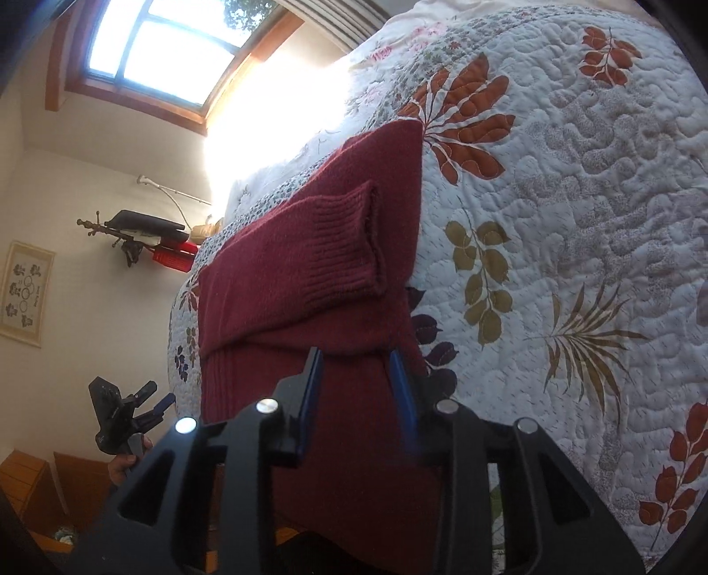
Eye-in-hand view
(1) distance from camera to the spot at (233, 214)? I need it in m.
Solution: 1.13 metres.
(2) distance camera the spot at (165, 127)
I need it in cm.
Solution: 154 centimetres.
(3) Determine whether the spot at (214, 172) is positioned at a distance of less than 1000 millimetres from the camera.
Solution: No.
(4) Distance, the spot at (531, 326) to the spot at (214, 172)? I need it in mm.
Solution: 2691 millimetres.
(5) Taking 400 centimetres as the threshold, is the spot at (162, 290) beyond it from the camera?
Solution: No.
